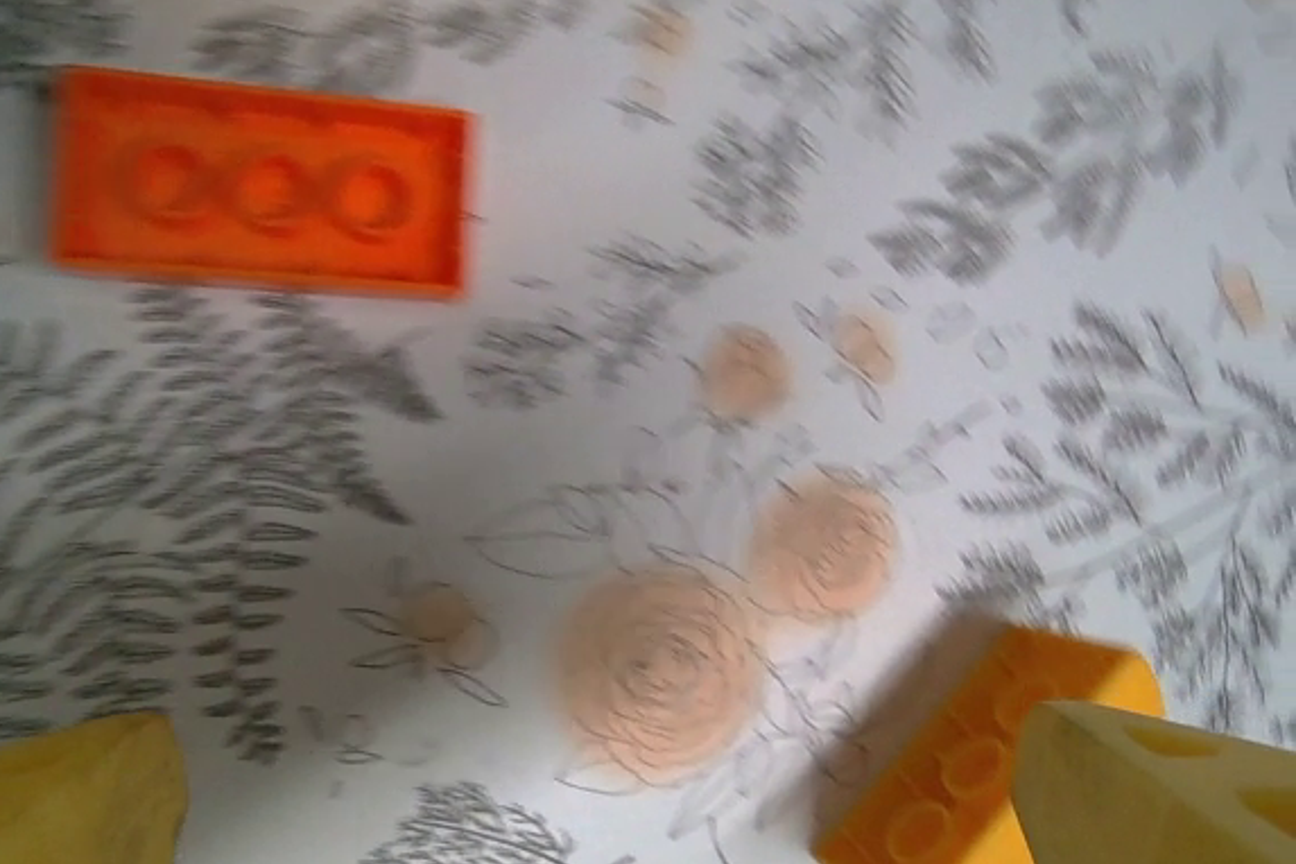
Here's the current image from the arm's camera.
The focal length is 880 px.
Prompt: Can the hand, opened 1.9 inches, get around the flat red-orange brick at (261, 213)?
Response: yes

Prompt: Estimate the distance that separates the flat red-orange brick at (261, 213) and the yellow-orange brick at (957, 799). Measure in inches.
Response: 6 inches

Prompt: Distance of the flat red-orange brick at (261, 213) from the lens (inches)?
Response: 6 inches

